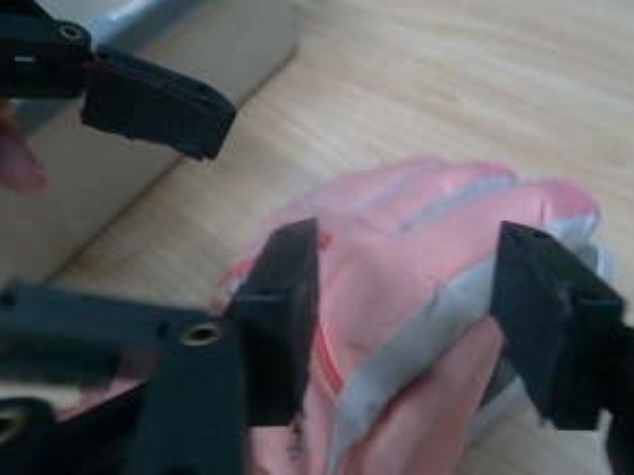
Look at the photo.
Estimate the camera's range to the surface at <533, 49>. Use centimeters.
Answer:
28.3cm
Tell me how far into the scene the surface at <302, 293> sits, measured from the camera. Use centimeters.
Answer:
7.8cm
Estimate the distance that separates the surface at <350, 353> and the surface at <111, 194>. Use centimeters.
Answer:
19.8cm
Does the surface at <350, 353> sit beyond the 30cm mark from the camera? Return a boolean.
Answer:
False
